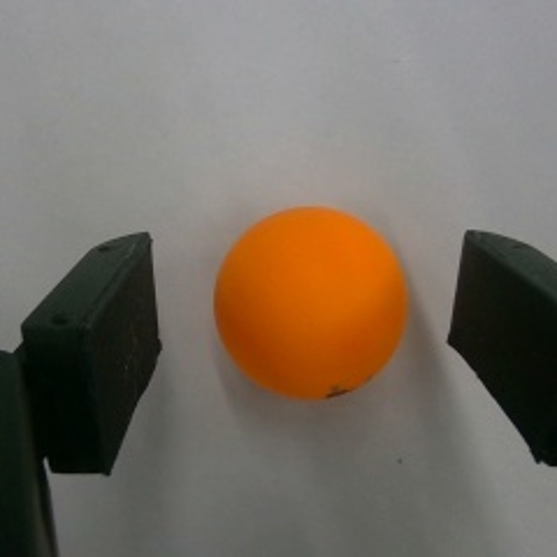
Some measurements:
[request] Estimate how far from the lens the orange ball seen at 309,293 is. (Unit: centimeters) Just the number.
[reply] 9.3
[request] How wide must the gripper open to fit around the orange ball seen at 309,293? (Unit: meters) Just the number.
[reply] 0.038
